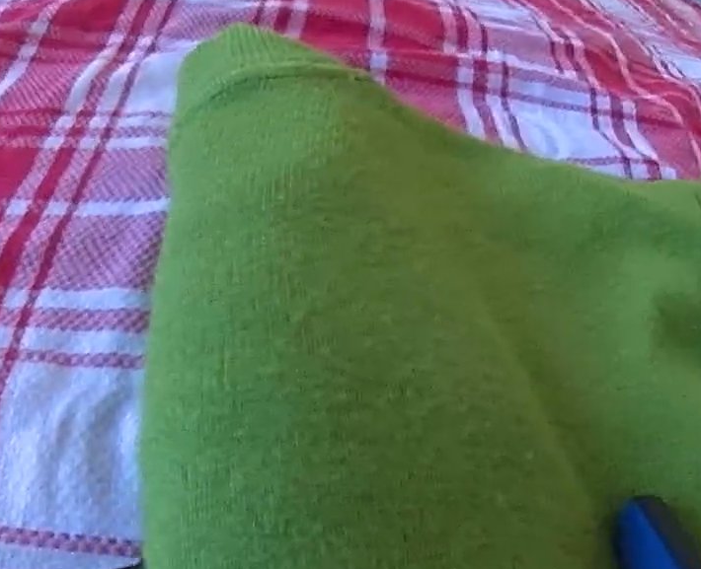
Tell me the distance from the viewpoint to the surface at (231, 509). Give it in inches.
The estimated depth of the surface at (231, 509) from the camera is 2.9 in.
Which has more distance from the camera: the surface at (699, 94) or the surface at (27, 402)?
Comparing the surface at (699, 94) and the surface at (27, 402), the more distant object is the surface at (699, 94).
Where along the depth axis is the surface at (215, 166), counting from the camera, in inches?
In this image, the depth of the surface at (215, 166) is roughly 4.9 in.
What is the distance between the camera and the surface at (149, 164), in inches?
The distance between the camera and the surface at (149, 164) comes out to 7.6 in.
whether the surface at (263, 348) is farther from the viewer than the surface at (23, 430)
No.
